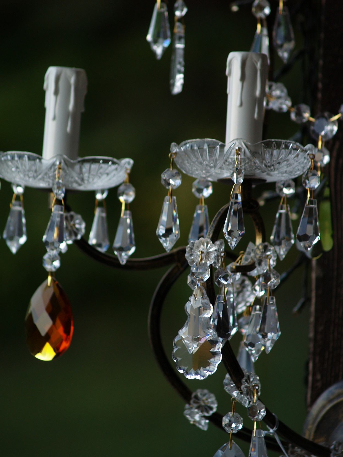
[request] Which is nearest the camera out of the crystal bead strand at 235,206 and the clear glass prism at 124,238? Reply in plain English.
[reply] Of the two, the crystal bead strand at 235,206 and the clear glass prism at 124,238, the one nearest the camera is the crystal bead strand.
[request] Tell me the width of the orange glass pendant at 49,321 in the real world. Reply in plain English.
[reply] Side to side, the width of the orange glass pendant at 49,321 is about 3 cm.
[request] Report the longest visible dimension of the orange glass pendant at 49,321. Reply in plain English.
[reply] The true length of the orange glass pendant at 49,321, not its pixel size, is 6 cm.
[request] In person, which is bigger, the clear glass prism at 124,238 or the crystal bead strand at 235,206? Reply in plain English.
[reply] Out of the clear glass prism at 124,238 and the crystal bead strand at 235,206, the one that is bigger in person is the crystal bead strand.
